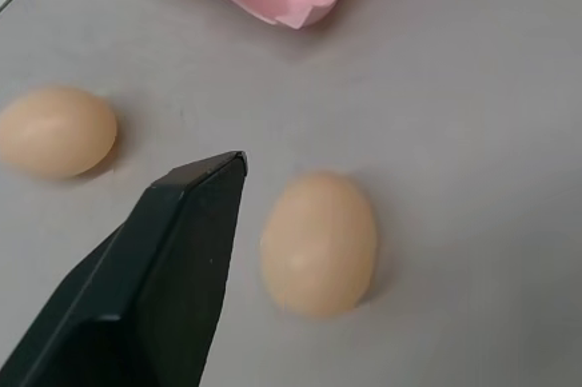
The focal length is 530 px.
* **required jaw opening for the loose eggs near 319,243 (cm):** 3.6
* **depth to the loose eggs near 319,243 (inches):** 6.1
